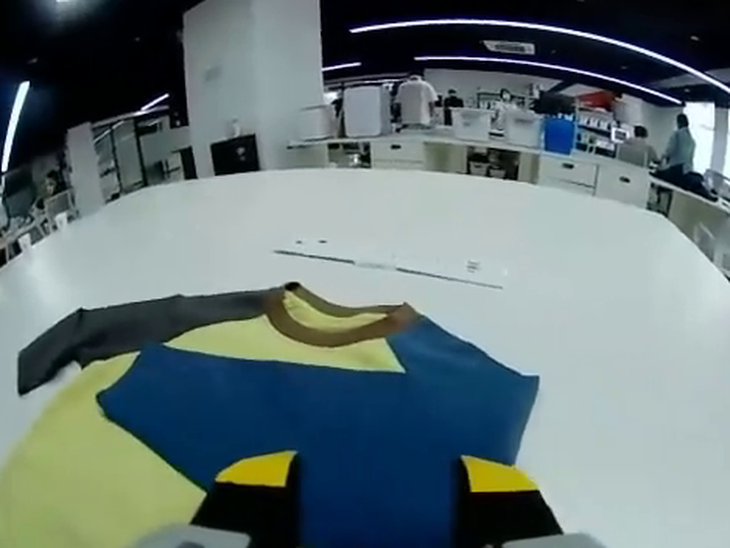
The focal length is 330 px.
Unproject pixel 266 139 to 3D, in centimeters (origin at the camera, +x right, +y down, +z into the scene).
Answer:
(-85.0, -119.1, 261.4)

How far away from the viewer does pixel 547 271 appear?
33.9cm

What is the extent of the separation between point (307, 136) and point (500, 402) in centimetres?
272.4

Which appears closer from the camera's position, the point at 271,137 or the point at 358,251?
the point at 358,251

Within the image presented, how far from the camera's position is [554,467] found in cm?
13.9

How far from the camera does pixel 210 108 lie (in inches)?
104.76

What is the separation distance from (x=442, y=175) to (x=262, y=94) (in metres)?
2.391

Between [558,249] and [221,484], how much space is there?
44.8cm

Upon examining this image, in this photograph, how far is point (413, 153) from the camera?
2170 mm

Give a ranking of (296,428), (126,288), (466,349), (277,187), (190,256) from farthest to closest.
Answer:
(277,187)
(190,256)
(126,288)
(466,349)
(296,428)

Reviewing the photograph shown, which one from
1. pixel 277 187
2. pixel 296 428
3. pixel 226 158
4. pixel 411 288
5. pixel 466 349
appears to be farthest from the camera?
pixel 226 158

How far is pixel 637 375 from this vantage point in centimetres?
18.4

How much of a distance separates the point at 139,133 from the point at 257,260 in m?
6.289

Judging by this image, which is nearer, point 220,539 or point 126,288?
point 220,539

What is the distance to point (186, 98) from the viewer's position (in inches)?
109.94

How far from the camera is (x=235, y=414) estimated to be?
180 mm

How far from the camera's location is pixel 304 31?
2.716 metres

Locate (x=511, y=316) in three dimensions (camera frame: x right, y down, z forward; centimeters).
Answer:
(13.0, 3.6, 27.0)

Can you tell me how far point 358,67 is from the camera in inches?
215.37

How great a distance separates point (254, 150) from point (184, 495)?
2.741m

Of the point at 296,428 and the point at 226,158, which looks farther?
the point at 226,158

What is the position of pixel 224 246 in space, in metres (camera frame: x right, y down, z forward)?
(-0.210, -0.044, 0.462)

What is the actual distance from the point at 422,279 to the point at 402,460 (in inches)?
8.33
